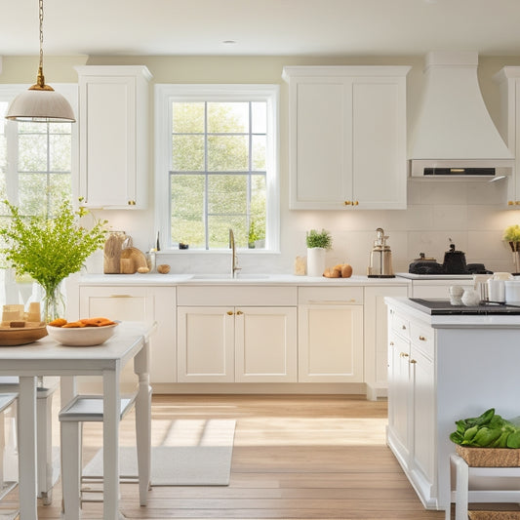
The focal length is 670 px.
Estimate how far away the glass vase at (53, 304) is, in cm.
291.0
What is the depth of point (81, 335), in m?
2.60
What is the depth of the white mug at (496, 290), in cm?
342.0
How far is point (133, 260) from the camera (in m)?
5.83
